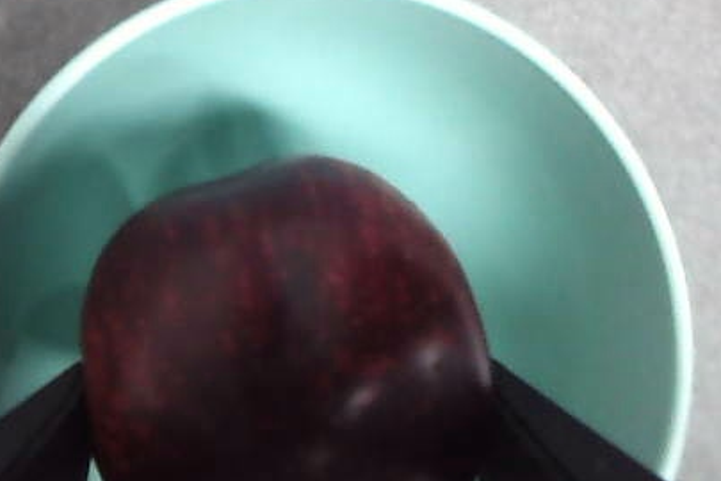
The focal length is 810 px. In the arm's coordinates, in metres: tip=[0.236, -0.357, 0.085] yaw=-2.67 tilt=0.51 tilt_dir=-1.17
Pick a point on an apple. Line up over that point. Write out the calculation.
Apple: at (285, 366)
Where the gripper would land: (292, 382)
Gap right in the picture ≈ -0.002 m
Gap up in the picture ≈ 0.004 m
Picture right, in the arm's axes = (cos(yaw), sin(yaw)) = (cos(-2.67), sin(-2.67)) = (-0.891, -0.454)
Picture up, in the arm's axes = (-sin(yaw), cos(yaw)) = (0.454, -0.891)
Move = gap right * picture right + gap up * picture up = -0.002 * (-0.891, -0.454) + 0.004 * (0.454, -0.891) = (0.004, -0.003) m
Target = tip + move = (0.236, -0.357) + (0.004, -0.003) = (0.240, -0.360) m
Distance to move = sqrt(0.004^2 + (-0.003)^2) = 0.005 m
Lined up already (within 0.02 m)? 0.005 < 0.02, so yes
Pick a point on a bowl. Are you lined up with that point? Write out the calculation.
Bowl: at (372, 70)
Where the gripper would land: (292, 382)
Gap right in the picture ≈ 0.017 m
Gap up in the picture ≈ 0.056 m
Picture right, in the arm's axes = (cos(yaw), sin(yaw)) = (cos(-2.67), sin(-2.67)) = (-0.891, -0.454)
Picture up, in the arm's axes = (-sin(yaw), cos(yaw)) = (0.454, -0.891)
Move = gap right * picture right + gap up * picture up = 0.017 * (-0.891, -0.454) + 0.056 * (0.454, -0.891) = (0.010, -0.058) m
Target = tip + move = (0.236, -0.357) + (0.010, -0.058) = (0.246, -0.415) m
Distance to move = sqrt(0.010^2 + (-0.058)^2) = 0.059 m
Lined up (within 0.02 m)? 0.059 >= 0.02, so no
